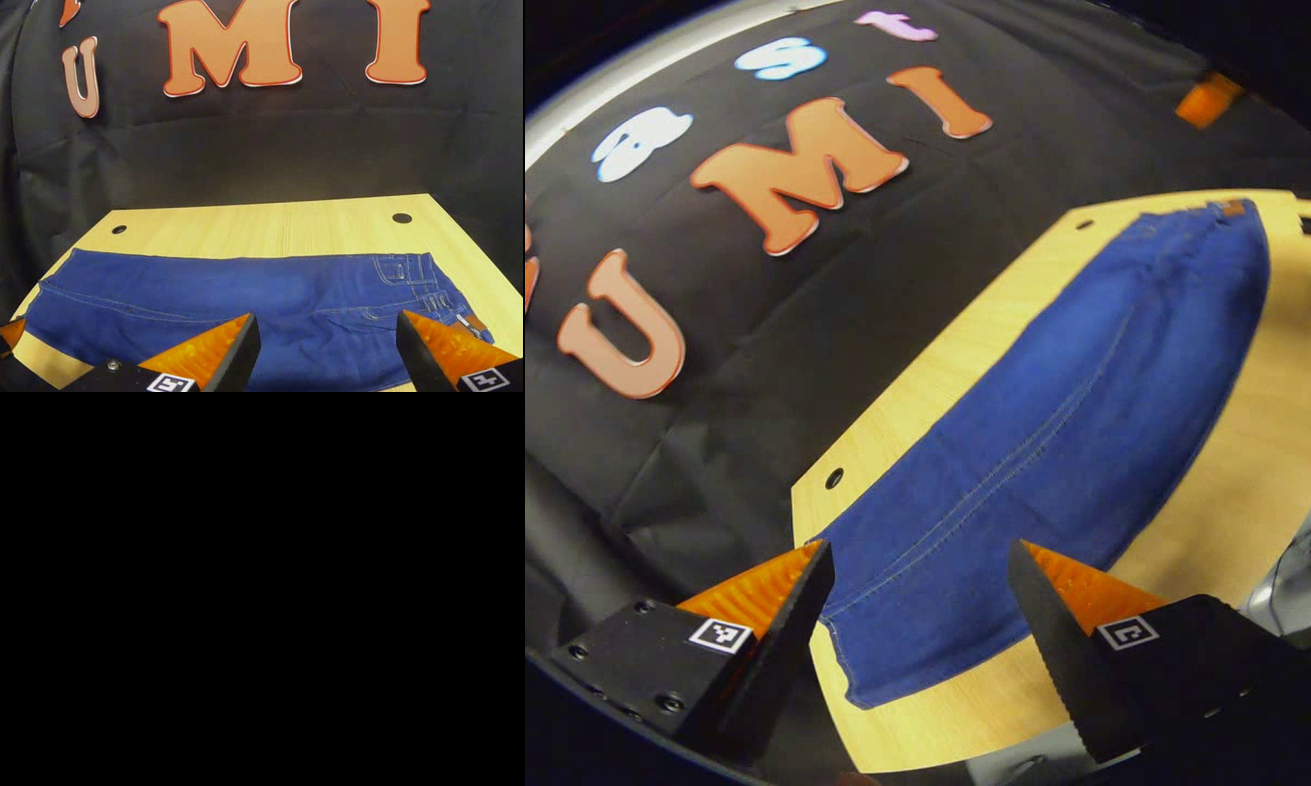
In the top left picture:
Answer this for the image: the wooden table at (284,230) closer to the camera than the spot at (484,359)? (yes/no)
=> no
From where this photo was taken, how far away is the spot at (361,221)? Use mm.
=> Looking through the camera, the spot at (361,221) is about 642mm away.
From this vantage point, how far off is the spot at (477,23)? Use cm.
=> Along the camera's viewing axis, the spot at (477,23) is 37.4cm out.
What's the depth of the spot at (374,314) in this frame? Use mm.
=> The spot at (374,314) is at a depth of 350mm.
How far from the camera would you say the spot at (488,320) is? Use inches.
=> Looking through the camera, the spot at (488,320) is about 10.7in away.
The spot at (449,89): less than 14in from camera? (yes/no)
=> no
